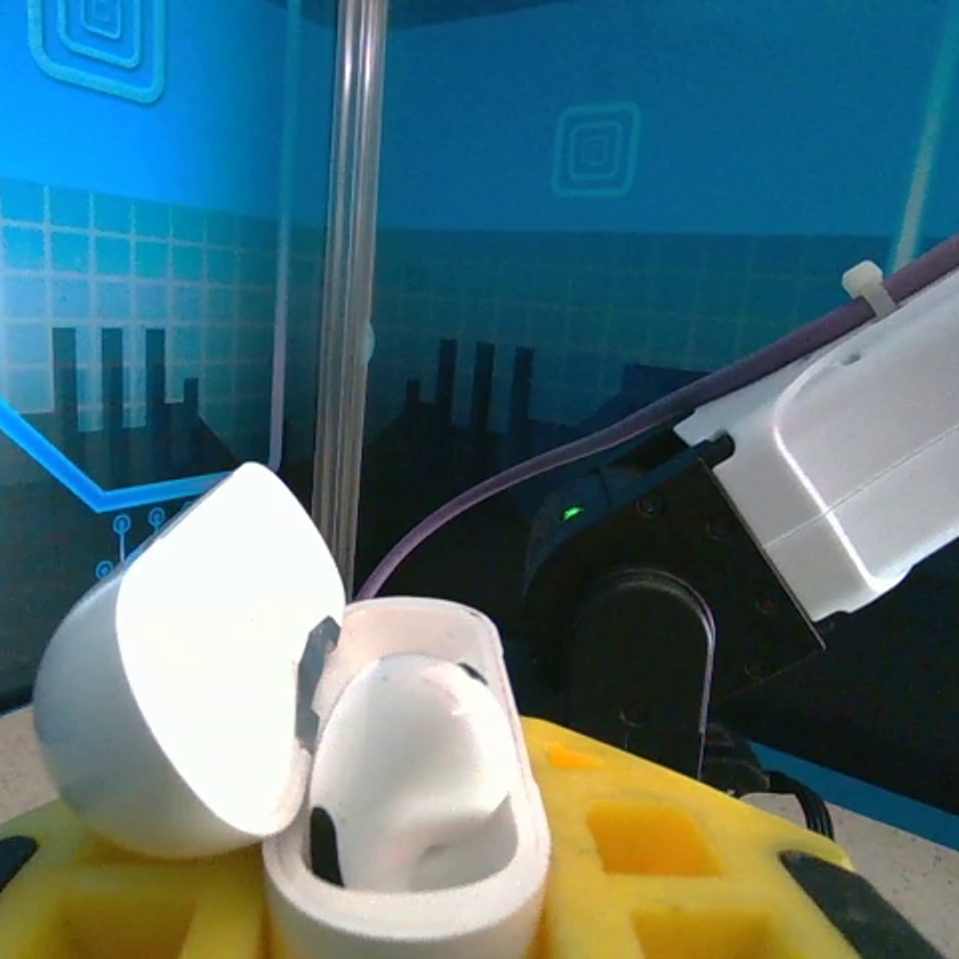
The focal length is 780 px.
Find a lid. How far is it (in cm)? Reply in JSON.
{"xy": [184, 690], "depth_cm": 6.1}
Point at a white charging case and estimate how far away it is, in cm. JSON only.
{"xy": [412, 918], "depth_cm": 5.4}
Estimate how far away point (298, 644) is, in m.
0.080
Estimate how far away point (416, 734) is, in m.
0.067
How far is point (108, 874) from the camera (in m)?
0.064
